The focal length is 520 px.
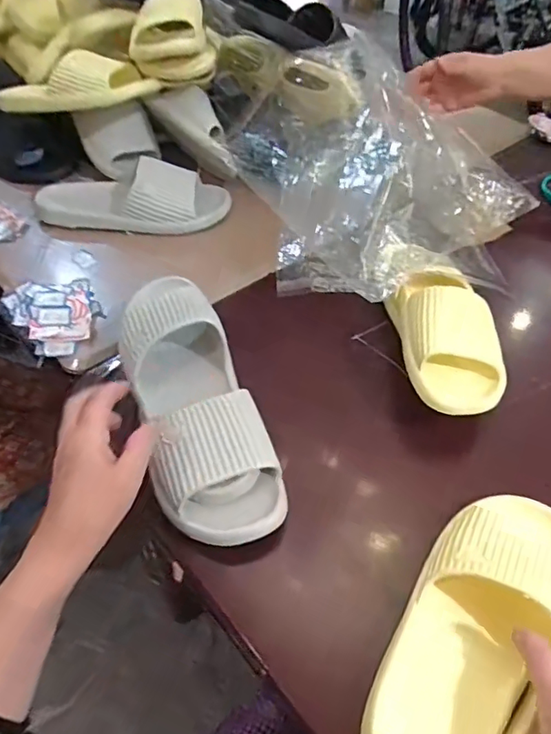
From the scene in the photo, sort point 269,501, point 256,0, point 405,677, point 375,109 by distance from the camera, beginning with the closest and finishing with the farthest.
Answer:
point 405,677 < point 269,501 < point 375,109 < point 256,0

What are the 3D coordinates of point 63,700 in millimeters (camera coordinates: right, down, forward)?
(-400, 628, 981)

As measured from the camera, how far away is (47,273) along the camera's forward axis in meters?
0.689

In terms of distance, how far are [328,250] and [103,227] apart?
0.331m

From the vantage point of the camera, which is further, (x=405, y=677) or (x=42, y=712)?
(x=42, y=712)

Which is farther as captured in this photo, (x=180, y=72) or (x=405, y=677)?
(x=180, y=72)

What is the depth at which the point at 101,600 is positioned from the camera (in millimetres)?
1018

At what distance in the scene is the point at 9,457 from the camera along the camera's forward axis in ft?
2.673

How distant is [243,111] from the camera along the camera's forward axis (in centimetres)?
77.2

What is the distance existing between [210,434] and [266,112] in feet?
1.753

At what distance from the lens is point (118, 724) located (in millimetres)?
988

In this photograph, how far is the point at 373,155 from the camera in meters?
0.652

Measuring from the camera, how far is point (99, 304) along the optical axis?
0.636 metres

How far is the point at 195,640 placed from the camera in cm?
105.7

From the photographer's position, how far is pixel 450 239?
26.16 inches

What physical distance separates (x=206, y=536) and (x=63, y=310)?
12.92 inches

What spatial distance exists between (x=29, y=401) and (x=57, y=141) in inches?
17.01

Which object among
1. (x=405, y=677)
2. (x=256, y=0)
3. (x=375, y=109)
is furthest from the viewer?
(x=256, y=0)

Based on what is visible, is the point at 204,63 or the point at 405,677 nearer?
the point at 405,677

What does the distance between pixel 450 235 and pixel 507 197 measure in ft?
0.261

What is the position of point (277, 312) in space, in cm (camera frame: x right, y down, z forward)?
(0.2, -7.1, 68.6)

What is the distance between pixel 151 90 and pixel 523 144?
2.188ft

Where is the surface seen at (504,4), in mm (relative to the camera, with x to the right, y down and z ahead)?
(1008, -1595, 2292)
